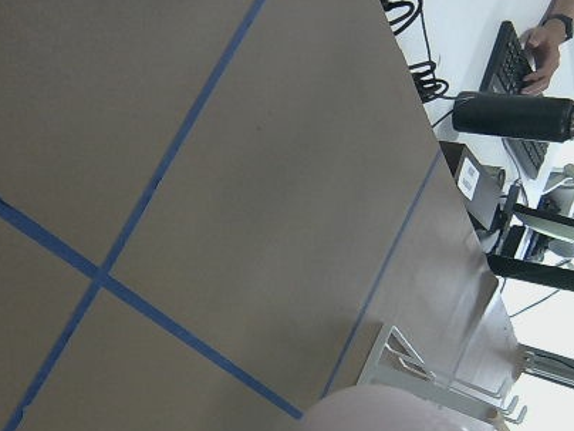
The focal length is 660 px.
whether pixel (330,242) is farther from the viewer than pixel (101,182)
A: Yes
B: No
A: Yes
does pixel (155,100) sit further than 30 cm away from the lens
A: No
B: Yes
B: Yes
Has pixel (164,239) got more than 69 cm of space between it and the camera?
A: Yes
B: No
B: No
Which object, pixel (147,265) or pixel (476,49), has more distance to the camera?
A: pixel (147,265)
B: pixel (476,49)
B: pixel (476,49)
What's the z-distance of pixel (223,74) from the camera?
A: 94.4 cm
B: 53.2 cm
B: 53.2 cm
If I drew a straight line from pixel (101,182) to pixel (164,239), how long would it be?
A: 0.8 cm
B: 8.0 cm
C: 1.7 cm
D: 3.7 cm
B: 8.0 cm
